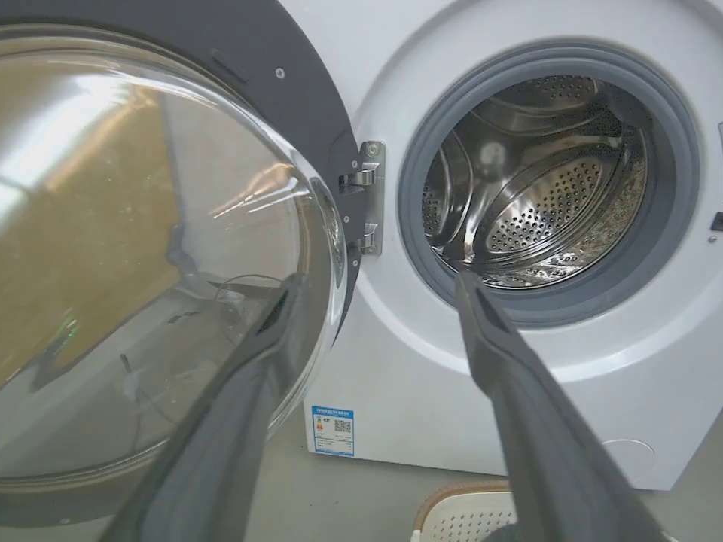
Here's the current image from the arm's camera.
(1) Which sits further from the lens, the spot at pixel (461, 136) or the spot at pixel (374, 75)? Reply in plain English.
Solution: I think the spot at pixel (461, 136).
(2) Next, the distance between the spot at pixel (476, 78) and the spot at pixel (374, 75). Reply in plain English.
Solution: The distance is about 10.4 cm.
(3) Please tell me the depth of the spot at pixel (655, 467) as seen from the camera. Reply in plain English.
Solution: Around 53.0 cm.
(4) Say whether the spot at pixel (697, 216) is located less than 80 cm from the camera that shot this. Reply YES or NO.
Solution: YES
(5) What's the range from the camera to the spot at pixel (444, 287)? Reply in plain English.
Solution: 47.5 cm, roughly.
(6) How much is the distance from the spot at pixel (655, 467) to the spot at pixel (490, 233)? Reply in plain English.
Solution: About 50.7 cm apart.
